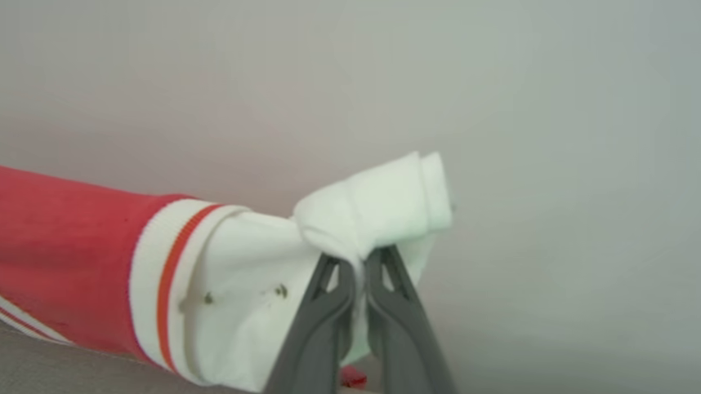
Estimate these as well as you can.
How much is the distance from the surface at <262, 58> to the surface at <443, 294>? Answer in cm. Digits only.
22.3
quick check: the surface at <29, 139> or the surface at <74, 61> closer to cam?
surface at <74, 61>
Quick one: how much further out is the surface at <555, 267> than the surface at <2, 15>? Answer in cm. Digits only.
5.6
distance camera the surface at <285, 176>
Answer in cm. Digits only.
27.3
